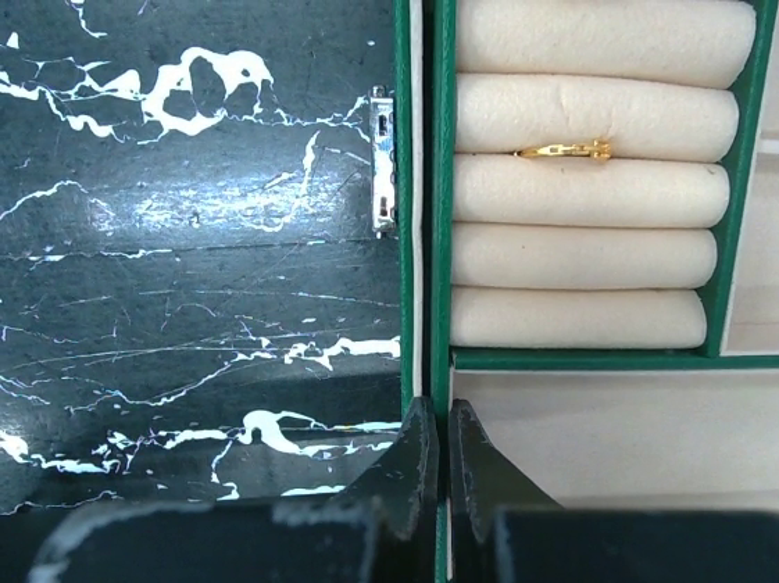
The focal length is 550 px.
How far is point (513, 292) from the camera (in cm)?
12.8
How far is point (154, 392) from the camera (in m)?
0.213
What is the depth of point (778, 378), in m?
0.148
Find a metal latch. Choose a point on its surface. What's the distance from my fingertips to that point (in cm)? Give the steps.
Where the fingertips would meet: pixel (443, 410), depth ≈ 14.9 cm
Metal latch: pixel (381, 100), depth ≈ 18.1 cm
Forward = object depth − fingertip depth = 18.1 − 14.9 = 3.2 cm
Right of the fingertips ≈ -2.1 cm
Down from the fingertips ≈ -9.9 cm
Distance = √(forward² + right² + down²) = √(3.2² + (-2.1)² + (-9.9)²) = 10.6 cm
